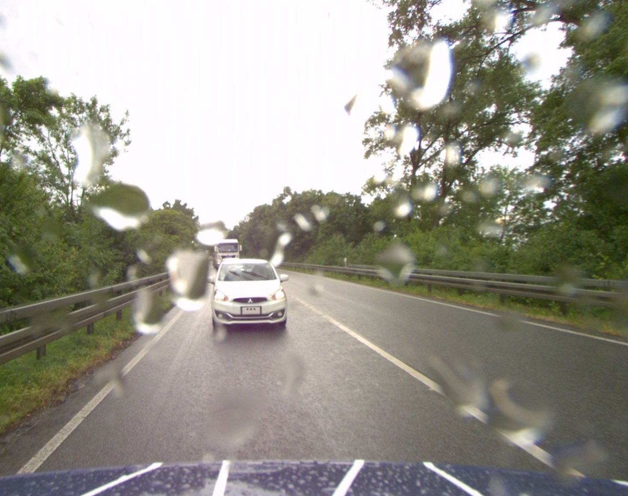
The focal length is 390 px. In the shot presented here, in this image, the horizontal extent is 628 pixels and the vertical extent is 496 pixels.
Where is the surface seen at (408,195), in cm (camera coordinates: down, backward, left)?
(-470, -3868, -802)

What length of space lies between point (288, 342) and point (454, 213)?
131 ft

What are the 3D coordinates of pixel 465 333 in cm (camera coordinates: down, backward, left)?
(172, -860, -286)

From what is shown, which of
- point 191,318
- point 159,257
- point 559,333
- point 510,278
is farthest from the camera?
point 159,257

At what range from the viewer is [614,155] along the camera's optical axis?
13330 mm

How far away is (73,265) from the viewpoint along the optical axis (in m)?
11.2

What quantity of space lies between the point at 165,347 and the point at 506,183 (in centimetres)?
4326

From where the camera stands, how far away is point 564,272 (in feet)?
41.2

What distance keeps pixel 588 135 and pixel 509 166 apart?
3295cm

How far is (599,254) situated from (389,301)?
5.37m

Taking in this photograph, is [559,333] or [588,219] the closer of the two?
[559,333]

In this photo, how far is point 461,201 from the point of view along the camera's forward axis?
4299 cm

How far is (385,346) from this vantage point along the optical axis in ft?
24.0

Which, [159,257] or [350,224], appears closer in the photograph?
[159,257]

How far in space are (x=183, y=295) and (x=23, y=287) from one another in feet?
25.4

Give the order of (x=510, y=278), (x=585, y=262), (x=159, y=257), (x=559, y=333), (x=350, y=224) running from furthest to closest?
(x=350, y=224) > (x=159, y=257) > (x=510, y=278) > (x=585, y=262) > (x=559, y=333)

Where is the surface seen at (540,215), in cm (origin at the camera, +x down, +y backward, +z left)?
(-299, -4416, -2107)

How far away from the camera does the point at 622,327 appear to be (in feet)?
31.1

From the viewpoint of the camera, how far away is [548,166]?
1327 cm

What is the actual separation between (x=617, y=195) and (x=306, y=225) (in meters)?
38.7

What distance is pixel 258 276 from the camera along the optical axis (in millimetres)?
10090

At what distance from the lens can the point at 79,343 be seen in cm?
663

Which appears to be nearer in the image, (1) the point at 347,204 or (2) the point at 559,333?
(2) the point at 559,333
